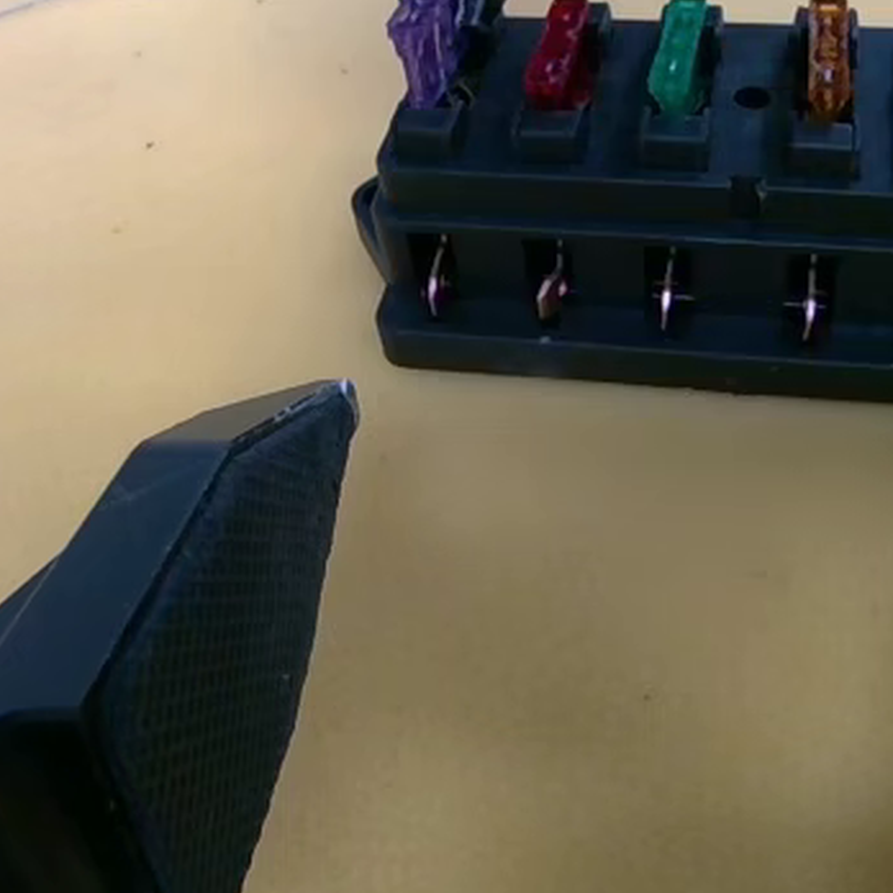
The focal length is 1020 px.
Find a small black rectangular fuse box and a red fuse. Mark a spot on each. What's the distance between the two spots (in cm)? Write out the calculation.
Small black rectangular fuse box: pixel (817, 206), depth ≈ 12.1 cm
Red fuse: pixel (560, 68), depth ≈ 12.6 cm
Gap in the image plane ≈ 3.6 cm
Depth gap = 12.6 - 12.1 = 0.5 cm
Total distance = sqrt(gap in the image plane^2 + depth gap^2) = sqrt(3.6^2 + 0.5^2) = 3.6 cm
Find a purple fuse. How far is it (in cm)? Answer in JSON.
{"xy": [424, 29], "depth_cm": 12.2}
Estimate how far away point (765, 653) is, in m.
0.109
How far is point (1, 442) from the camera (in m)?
0.134
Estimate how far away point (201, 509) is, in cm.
6.9
